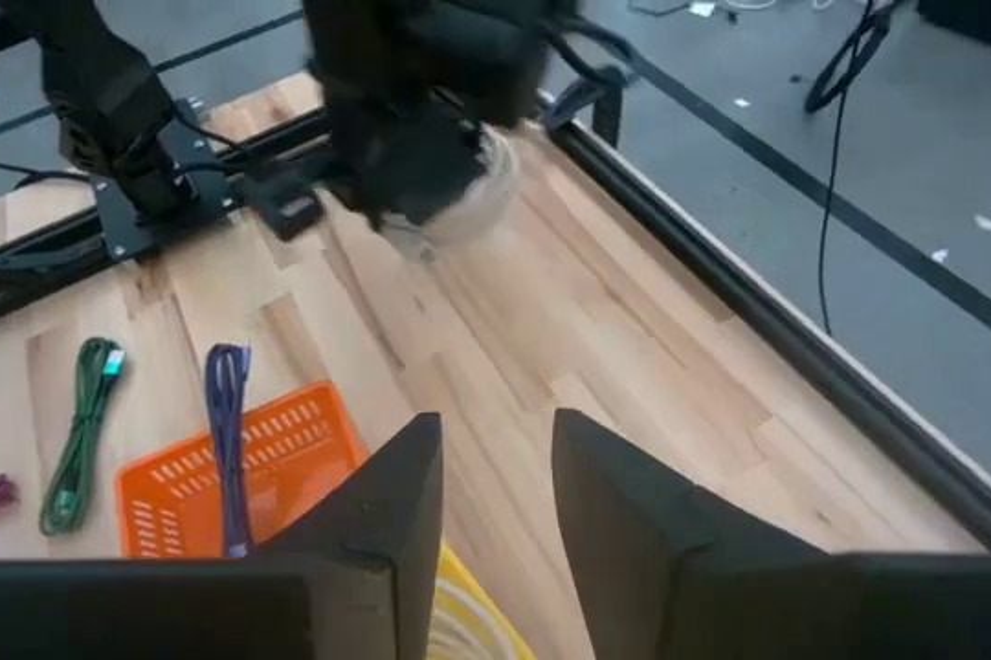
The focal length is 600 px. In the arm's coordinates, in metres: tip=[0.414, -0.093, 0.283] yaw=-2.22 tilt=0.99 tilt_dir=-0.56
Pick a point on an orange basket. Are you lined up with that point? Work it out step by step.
Orange basket: pixel (305, 451)
Spot straight below the gripper: (532, 659)
Offset right in the picture ≈ -0.153 m
Offset up in the picture ≈ 0.135 m
Picture right, in the arm's axes = (cos(yaw), sin(yaw)) = (cos(-2.22), sin(-2.22)) = (-0.605, -0.797)
Picture up, in the arm's axes = (-sin(yaw), cos(yaw)) = (0.797, -0.605)
Move = offset right * picture right + offset up * picture up = -0.153 * (-0.605, -0.797) + 0.135 * (0.797, -0.605) = (0.200, 0.040) m
New position = tip + move = (0.414, -0.093) + (0.200, 0.040) = (0.614, -0.053) m
Length of the move = sqrt(0.200^2 + 0.040^2) = 0.204 m
Lined up (within 0.02 m)? 0.204 >= 0.02, so no
